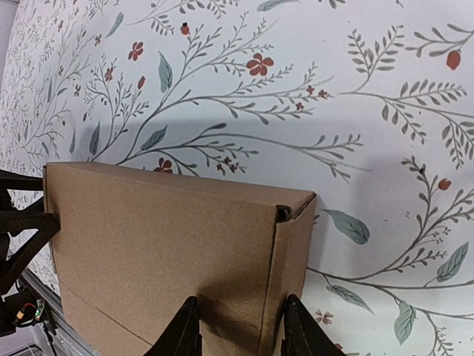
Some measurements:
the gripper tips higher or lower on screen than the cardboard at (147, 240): lower
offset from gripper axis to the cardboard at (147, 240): left by 0.041 m; up by 0.018 m
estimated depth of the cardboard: 0.104 m
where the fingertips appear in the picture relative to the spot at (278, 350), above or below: above
